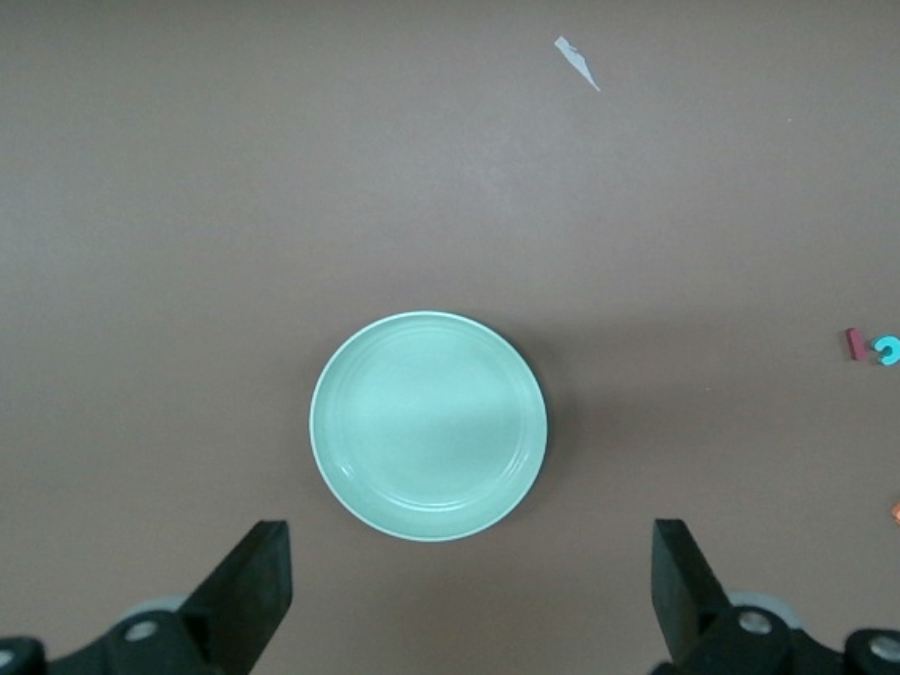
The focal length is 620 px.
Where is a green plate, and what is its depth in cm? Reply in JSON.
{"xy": [428, 409], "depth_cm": 52.8}
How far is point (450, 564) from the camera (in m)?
0.55
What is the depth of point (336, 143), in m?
0.52
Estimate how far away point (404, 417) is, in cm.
52.8
